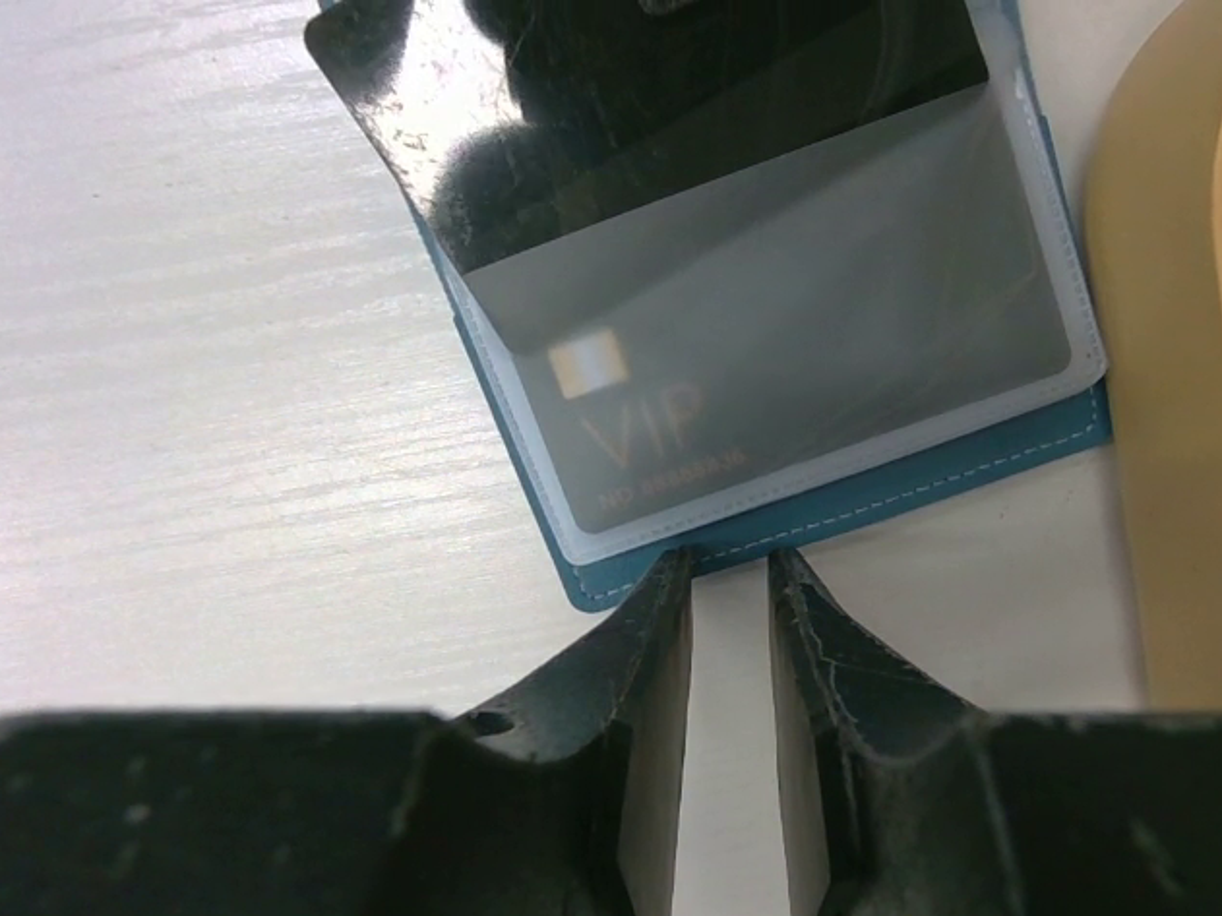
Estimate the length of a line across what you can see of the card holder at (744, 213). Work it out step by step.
Real span ≈ 9.6 cm
Opposite edges: (455, 309), (1040, 123)
Apparent span = sqrt((1040 - 455)^2 + (309 - 123)^2) = 614 px
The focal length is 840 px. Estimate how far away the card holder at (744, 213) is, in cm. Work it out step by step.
Distance from the camera = focal length * real span / apparent span = 840 * 9.6 / 614 = 13.1 cm
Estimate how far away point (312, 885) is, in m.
0.030
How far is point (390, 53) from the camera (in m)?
0.117
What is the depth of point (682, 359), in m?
0.132
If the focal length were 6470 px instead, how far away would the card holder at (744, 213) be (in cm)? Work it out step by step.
Distance from the camera = focal length * real span / apparent span = 6470 * 9.6 / 614 = 101.2 cm
